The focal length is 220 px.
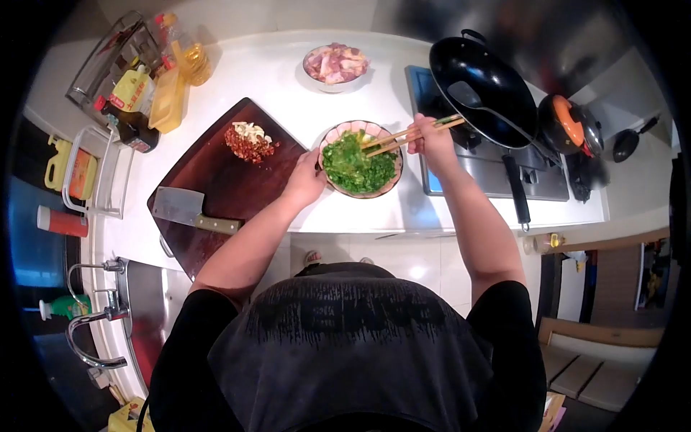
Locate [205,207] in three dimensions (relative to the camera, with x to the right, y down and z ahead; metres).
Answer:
(-0.311, -0.003, 0.410)

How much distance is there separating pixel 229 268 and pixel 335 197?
0.272 metres

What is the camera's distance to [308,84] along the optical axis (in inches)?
20.22

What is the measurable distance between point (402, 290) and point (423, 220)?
0.290 metres

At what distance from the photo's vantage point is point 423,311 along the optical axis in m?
0.201

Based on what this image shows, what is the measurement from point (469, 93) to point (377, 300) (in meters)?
0.555

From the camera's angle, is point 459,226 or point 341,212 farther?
point 341,212

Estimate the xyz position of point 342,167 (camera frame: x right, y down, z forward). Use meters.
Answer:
(-0.011, -0.078, 0.416)

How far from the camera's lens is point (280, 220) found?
0.330 metres

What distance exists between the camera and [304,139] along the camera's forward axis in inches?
19.44

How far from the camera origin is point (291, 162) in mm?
460

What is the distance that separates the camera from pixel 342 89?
531 millimetres

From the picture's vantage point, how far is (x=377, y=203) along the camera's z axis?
0.485 m

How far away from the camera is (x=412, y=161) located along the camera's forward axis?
504mm

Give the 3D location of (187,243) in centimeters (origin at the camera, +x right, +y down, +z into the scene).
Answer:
(-36.7, 7.9, 40.4)

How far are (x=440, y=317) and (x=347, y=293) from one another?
10.6cm

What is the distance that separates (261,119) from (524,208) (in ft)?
1.943

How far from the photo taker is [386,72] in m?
0.550

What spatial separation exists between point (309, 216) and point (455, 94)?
473 mm

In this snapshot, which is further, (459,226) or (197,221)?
(197,221)
